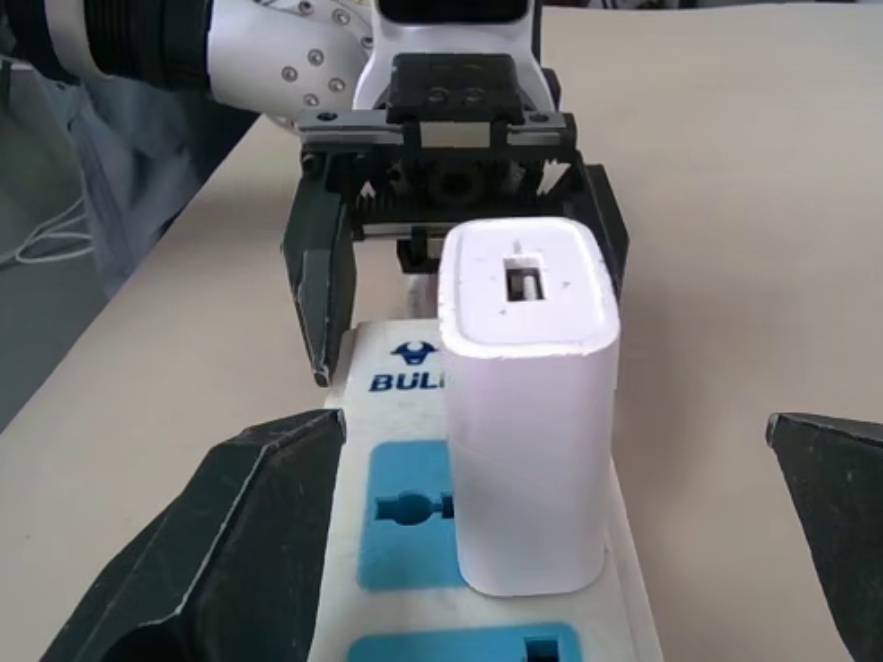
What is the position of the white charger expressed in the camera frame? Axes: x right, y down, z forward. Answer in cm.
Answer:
(0.4, -0.7, 9.7)
